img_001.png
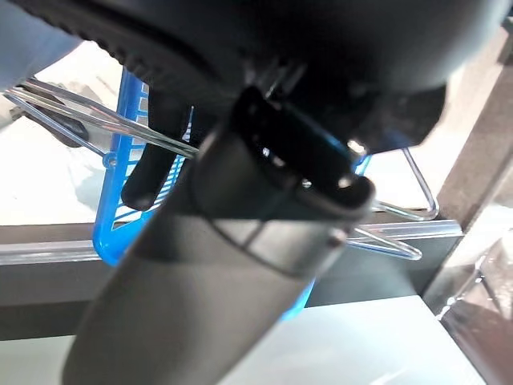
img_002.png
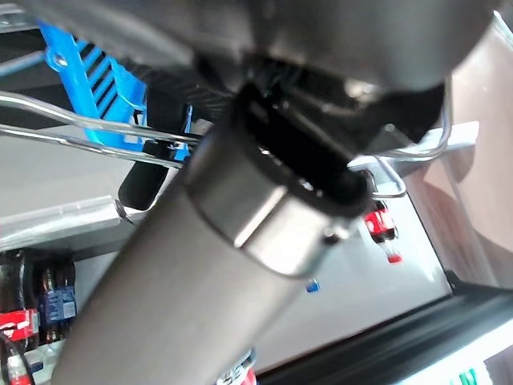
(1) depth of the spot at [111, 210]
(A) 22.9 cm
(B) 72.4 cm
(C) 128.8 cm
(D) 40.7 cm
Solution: D
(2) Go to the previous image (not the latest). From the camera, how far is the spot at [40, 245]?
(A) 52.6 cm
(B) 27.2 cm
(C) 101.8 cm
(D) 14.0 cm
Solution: A
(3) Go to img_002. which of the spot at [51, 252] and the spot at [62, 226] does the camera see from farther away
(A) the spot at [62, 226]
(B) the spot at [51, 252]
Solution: B
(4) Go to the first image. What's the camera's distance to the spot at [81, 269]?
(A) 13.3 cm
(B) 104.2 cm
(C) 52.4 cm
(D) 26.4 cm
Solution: C
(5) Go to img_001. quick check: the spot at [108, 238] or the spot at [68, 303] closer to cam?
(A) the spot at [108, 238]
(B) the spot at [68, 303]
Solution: A
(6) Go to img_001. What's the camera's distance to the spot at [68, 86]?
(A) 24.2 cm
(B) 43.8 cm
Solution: B
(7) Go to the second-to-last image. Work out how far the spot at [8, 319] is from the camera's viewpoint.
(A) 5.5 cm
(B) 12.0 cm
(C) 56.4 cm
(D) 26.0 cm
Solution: C
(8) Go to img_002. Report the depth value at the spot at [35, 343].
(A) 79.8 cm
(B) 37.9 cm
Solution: B
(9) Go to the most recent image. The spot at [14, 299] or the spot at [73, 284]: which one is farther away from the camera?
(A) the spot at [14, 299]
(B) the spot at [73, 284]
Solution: B
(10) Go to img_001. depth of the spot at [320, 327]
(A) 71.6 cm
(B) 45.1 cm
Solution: A
